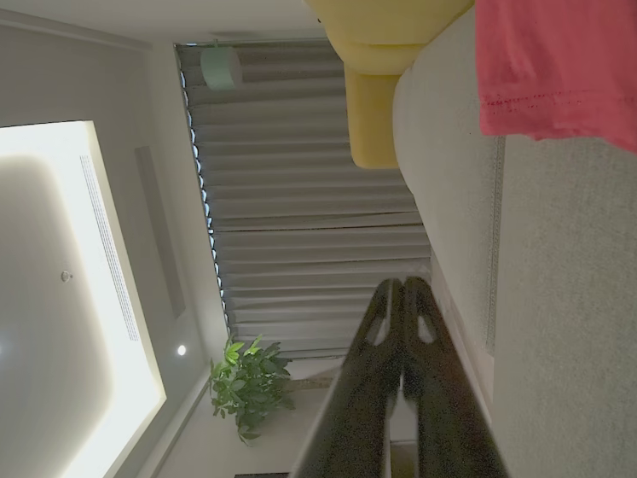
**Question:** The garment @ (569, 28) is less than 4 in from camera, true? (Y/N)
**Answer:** N.

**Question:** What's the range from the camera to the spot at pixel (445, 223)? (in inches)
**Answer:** Its depth is about 28.9 in.

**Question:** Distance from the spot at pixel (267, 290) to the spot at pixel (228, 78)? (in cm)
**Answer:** roughly 193.7 cm

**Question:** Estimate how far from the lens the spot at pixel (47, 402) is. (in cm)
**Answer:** Roughly 250.1 cm.

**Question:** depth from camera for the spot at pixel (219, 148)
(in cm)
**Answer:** 382.1 cm, roughly.

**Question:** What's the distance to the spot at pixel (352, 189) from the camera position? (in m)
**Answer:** The camera is 3.756 m from the spot at pixel (352, 189).

